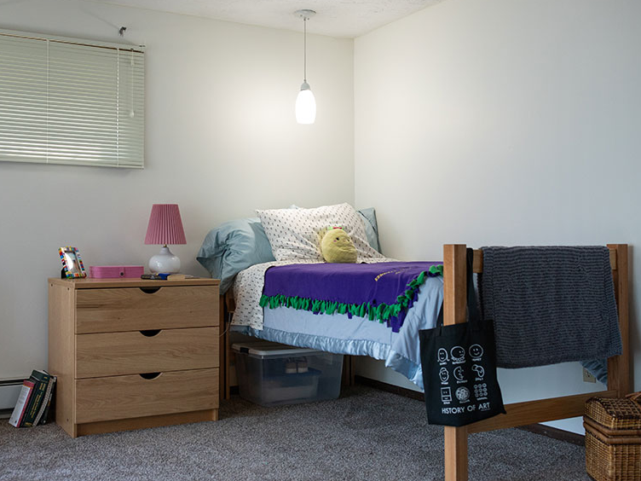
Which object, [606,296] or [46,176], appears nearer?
[606,296]

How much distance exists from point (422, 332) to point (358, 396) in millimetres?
1653

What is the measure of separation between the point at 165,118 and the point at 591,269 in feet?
7.54

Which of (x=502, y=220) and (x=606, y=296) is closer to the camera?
(x=606, y=296)

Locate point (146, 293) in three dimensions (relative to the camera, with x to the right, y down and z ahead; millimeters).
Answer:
(-764, 234, 3044)

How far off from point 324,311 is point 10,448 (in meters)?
1.36

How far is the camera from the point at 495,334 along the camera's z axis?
7.50 feet

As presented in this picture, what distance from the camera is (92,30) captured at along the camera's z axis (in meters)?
3.54

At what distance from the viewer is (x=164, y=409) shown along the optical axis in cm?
307

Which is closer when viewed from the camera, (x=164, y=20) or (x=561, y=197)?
(x=561, y=197)

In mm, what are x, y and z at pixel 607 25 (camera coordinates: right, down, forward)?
(1120, -840, 2740)

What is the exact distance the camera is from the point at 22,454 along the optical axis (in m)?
2.67

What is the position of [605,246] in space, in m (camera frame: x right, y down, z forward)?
(1.08, 0.02, 2.66)

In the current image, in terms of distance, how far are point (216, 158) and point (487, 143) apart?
1.48 metres

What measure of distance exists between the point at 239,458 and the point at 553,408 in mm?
1163

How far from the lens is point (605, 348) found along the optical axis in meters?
2.53

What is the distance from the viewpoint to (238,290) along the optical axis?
3.54m

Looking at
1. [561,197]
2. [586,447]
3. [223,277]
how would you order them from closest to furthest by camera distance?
[586,447], [561,197], [223,277]

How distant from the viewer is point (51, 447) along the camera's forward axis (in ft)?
9.06

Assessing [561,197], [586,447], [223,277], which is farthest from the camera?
[223,277]

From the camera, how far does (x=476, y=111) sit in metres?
3.36

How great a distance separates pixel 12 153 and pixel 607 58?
2.68 metres

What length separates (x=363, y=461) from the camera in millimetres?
2573
